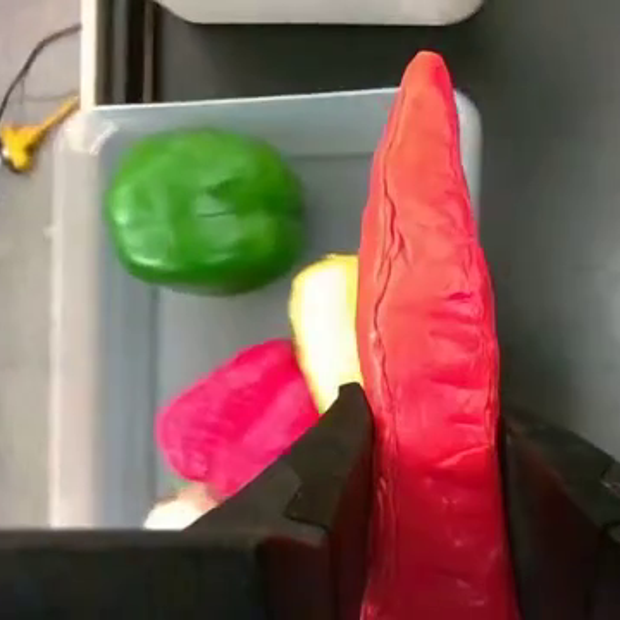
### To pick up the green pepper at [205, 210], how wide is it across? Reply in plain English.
The estimated width of the green pepper at [205, 210] is 0.085 m.

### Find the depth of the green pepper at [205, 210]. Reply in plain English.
The z-distance from the camera to the green pepper at [205, 210] is 0.232 m.

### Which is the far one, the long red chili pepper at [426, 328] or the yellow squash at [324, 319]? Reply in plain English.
Checking the long red chili pepper at [426, 328] against the yellow squash at [324, 319], the farther from the camera turns out to be the yellow squash.

